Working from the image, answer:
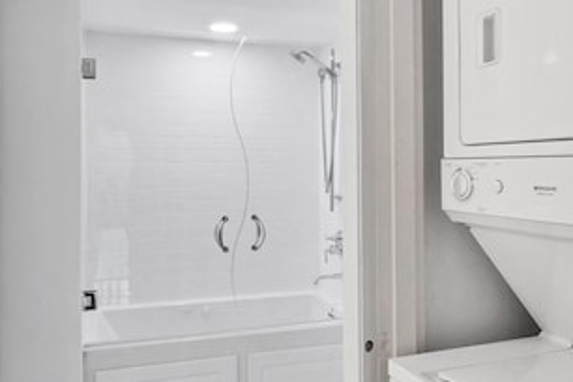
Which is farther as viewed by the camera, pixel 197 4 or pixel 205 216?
pixel 205 216

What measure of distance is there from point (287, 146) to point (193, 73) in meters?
0.90

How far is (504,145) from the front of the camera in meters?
1.15

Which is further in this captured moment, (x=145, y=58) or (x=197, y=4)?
(x=145, y=58)

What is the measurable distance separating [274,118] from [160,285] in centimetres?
149

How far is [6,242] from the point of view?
8.54 feet

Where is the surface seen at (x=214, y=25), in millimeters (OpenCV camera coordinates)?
(-474, -1089, 3580)

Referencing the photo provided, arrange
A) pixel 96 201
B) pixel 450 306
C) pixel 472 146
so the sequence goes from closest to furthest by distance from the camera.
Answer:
pixel 472 146 → pixel 450 306 → pixel 96 201

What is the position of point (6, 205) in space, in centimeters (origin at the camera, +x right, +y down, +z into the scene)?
(-132, 6, 260)

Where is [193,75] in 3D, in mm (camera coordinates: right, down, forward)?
(-682, -850, 4027)

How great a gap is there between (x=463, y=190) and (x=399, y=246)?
0.76 feet

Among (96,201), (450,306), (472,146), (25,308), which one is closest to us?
(472,146)

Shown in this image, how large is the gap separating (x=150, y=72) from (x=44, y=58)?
4.33 feet

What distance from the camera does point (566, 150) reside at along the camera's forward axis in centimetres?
101

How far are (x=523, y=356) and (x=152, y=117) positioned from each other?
316cm

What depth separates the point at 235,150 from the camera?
164 inches

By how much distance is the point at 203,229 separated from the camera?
410cm

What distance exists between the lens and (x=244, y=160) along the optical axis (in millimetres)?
4182

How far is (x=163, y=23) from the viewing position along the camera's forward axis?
3529mm

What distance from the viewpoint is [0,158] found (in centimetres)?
259

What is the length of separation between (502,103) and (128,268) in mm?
3256

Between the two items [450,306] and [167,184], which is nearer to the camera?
[450,306]

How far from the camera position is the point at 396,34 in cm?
138
